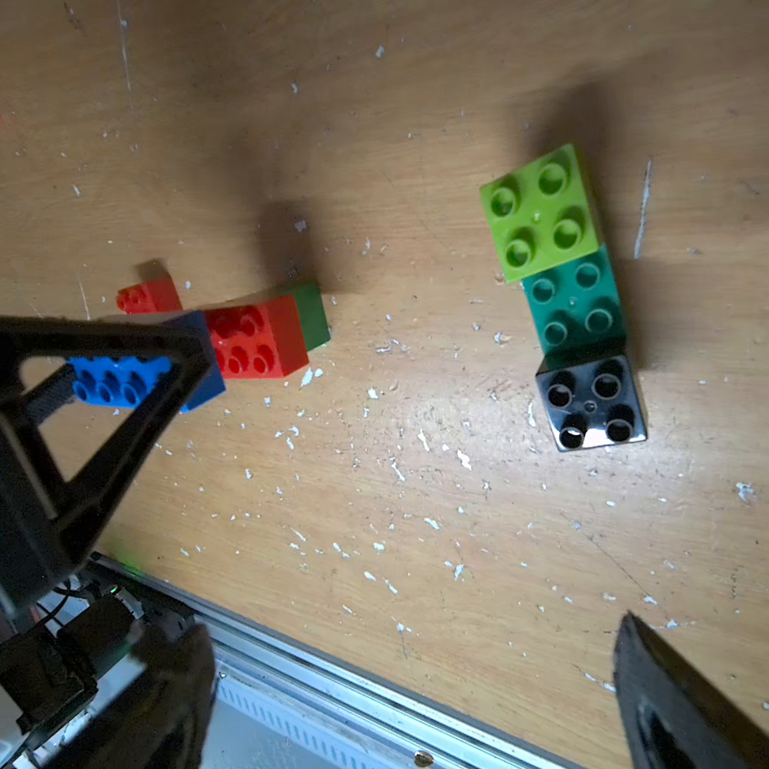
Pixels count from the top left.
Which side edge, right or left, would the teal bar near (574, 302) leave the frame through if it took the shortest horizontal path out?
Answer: right
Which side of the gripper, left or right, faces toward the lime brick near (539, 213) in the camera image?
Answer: right
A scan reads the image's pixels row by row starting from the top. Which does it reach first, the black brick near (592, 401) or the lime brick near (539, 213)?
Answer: the lime brick
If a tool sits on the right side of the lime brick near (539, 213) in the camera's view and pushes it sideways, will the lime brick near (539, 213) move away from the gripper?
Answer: no
